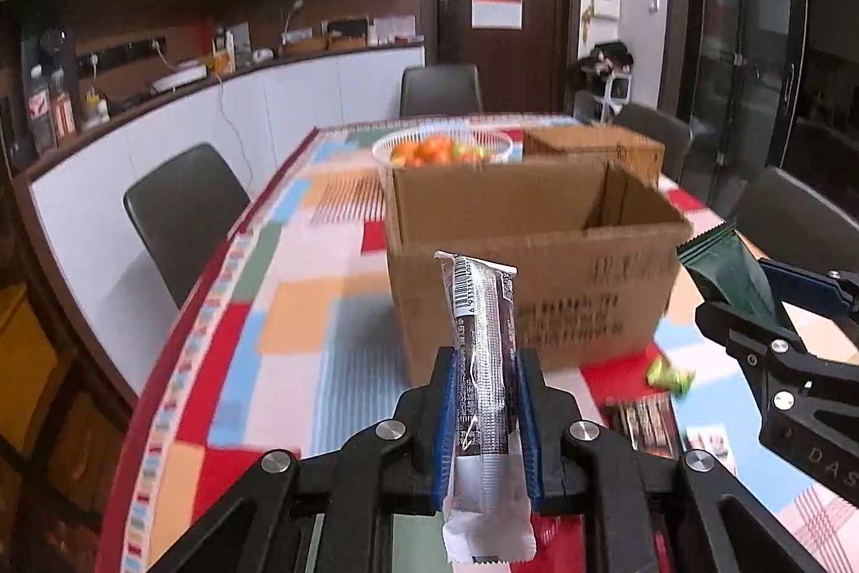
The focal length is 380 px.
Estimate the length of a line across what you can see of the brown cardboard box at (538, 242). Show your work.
True span ~ 19.7 cm
Opposite edges: (531, 159), (550, 368)
Span in pixels = sqrt((550 - 531)**2 + (368 - 159)**2) = 210 px
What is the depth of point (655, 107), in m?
1.82
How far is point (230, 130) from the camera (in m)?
1.27
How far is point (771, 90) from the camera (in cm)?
111.0
